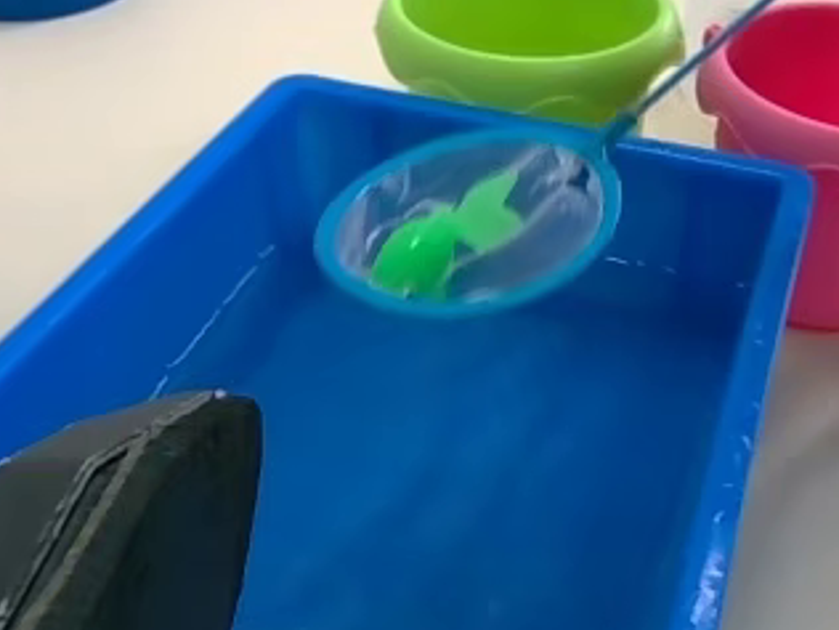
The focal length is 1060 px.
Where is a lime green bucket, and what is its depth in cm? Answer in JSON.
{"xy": [548, 33], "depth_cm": 44.5}
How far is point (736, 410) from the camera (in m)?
0.246
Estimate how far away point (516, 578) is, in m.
0.286
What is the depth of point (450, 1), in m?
0.426
